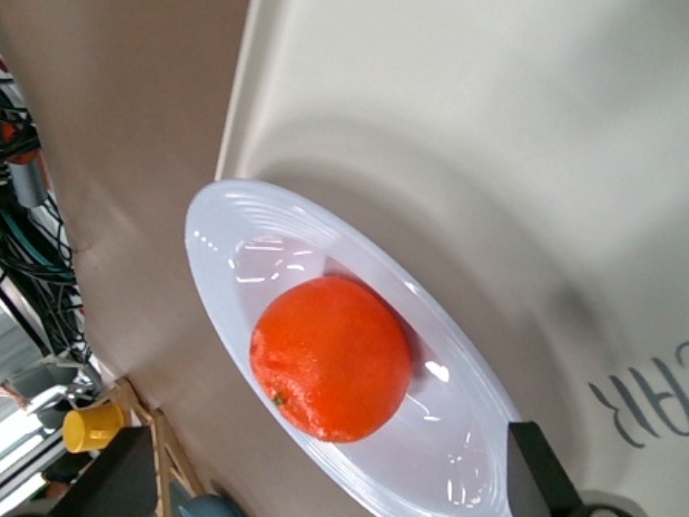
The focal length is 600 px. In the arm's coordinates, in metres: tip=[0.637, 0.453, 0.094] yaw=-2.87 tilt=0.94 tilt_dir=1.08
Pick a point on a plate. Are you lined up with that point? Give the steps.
Plate: at (427, 474)
Going straight down, the gripper lands at: (444, 322)
Error right in the picture ≈ -0.007 m
Error up in the picture ≈ -0.145 m
Picture right, in the arm's axes = (cos(yaw), sin(yaw)) = (cos(-2.87), sin(-2.87)) = (-0.963, -0.268)
Picture up, in the arm's axes = (-sin(yaw), cos(yaw)) = (0.268, -0.963)
Move = error right · picture right + error up · picture up = -0.007 · (-0.963, -0.268) + (-0.145) · (0.268, -0.963) = (-0.032, 0.142) m
Goal = tip + move = (0.637, 0.453) + (-0.032, 0.142) = (0.605, 0.595) m
Distance to move = √((-0.032)² + 0.142²) = 0.146 m
Lined up (within 0.02 m)? 0.146 ≥ 0.02, so no
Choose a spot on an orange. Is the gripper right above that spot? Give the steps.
Orange: at (329, 352)
Going straight down, the gripper lands at: (444, 322)
Error right in the picture ≈ -0.047 m
Error up in the picture ≈ -0.053 m
Picture right, in the arm's axes = (cos(yaw), sin(yaw)) = (cos(-2.87), sin(-2.87)) = (-0.963, -0.268)
Picture up, in the arm's axes = (-sin(yaw), cos(yaw)) = (0.268, -0.963)
Move = error right · picture right + error up · picture up = -0.047 · (-0.963, -0.268) + (-0.053) · (0.268, -0.963) = (0.031, 0.064) m
Goal = tip + move = (0.637, 0.453) + (0.031, 0.064) = (0.668, 0.517) m
Distance to move = √(0.031² + 0.064²) = 0.071 m
Lined up (within 0.02 m)? 0.071 ≥ 0.02, so no
